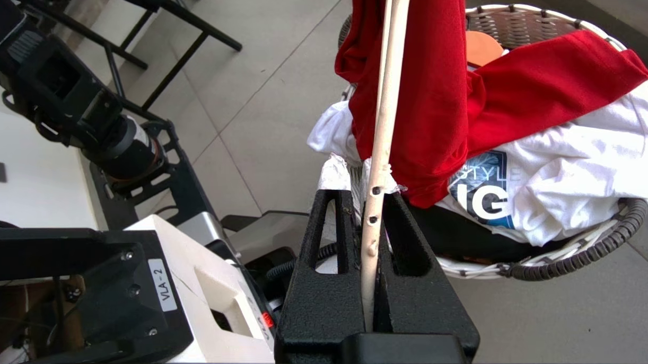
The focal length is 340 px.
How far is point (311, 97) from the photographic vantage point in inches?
39.57

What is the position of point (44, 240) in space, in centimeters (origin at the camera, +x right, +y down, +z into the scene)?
(-16.6, 3.5, 20.2)

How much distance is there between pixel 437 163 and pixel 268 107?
0.796 meters

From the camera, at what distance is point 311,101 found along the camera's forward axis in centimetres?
100.2

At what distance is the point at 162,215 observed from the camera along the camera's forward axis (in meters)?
0.541

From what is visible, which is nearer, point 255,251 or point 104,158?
point 104,158

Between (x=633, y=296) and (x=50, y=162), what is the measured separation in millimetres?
1797

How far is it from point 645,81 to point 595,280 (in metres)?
0.410

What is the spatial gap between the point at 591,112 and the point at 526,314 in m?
0.425

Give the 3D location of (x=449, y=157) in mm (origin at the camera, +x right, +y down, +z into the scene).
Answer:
(141, -27, 384)

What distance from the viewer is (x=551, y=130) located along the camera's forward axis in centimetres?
36.7

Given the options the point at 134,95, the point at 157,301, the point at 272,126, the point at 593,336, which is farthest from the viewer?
the point at 134,95

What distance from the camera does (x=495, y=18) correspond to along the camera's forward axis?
453mm

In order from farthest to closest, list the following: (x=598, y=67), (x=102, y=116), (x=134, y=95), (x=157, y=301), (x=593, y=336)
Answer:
(x=134, y=95) → (x=593, y=336) → (x=102, y=116) → (x=598, y=67) → (x=157, y=301)

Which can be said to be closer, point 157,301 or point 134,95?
point 157,301

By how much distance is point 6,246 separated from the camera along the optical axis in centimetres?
18.9

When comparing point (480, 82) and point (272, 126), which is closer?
point (480, 82)

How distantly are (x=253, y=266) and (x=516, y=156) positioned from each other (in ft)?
1.667

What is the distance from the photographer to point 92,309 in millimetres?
226

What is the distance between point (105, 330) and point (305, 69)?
0.928 metres

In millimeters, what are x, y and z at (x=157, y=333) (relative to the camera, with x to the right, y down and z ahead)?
(-106, 97, 217)

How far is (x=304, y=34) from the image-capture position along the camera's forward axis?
3.479ft

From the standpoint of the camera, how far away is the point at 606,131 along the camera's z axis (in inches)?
13.44
